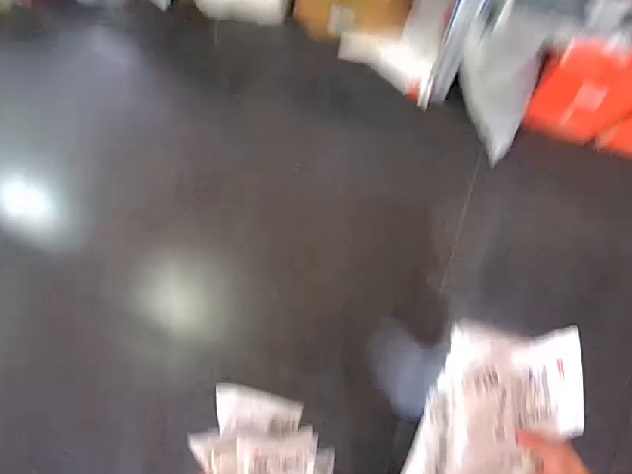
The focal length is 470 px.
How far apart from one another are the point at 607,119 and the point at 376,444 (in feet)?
3.04

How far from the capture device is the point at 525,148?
3.321ft

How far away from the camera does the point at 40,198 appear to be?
52.60 inches

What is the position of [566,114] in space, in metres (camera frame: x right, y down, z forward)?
(0.550, -0.268, 0.896)

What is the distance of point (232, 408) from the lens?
61.1 cm

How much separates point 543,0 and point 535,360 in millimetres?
535

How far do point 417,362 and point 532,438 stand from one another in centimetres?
55.9

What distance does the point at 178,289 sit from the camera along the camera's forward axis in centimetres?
114.1

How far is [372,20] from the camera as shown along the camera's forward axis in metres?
0.98

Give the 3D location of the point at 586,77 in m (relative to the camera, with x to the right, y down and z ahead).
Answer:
(0.513, -0.305, 0.745)

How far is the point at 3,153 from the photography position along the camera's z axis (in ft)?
4.70

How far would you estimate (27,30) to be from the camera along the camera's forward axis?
1.28m

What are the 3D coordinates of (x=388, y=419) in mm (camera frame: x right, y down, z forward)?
(154, 436, 1035)

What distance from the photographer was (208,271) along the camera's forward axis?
1.13 meters

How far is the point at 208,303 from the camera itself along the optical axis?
1.11m

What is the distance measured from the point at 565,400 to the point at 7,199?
1.74 m
